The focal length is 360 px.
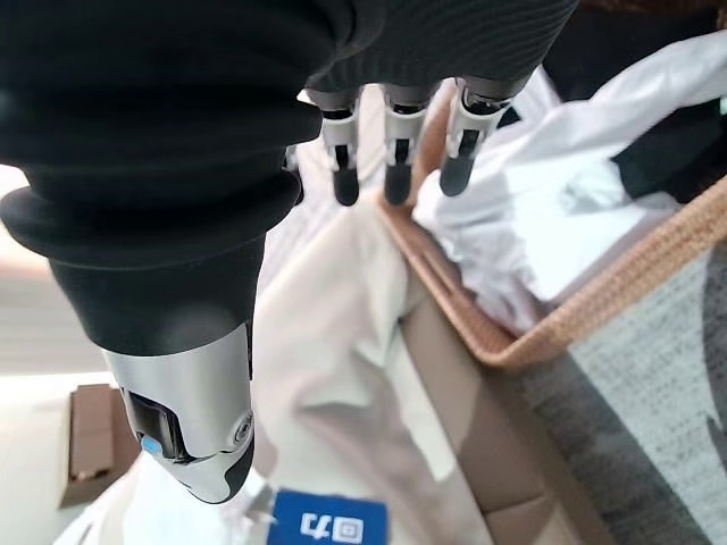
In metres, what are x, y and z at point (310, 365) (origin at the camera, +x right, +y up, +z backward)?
(-0.040, -0.084, -0.391)

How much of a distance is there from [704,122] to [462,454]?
0.36 meters

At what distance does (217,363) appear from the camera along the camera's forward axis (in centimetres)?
6.5

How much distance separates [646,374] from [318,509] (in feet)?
1.41

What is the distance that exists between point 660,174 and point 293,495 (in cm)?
43.2

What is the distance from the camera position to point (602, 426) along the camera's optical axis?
1.539 feet

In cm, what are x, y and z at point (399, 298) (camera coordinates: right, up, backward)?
(6.6, -1.2, -45.3)

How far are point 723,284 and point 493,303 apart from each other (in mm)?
266

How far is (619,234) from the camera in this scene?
0.31 meters

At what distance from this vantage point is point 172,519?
1.040ft

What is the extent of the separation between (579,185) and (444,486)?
1.035ft

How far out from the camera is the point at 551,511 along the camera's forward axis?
12.47 inches

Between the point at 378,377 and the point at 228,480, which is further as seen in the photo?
the point at 378,377

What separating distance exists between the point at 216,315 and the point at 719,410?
571mm

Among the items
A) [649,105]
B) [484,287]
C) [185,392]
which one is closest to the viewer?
[185,392]

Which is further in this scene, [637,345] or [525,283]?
[637,345]

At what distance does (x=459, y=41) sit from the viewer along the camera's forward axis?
9.3 centimetres

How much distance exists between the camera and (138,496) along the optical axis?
0.34 m

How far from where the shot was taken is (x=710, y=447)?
0.40 m

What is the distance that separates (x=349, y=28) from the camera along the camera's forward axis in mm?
67

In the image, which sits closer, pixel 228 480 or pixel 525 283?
pixel 228 480

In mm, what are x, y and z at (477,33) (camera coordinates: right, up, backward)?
(33, 65, -90)

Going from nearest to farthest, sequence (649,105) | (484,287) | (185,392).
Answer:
(185,392) → (649,105) → (484,287)
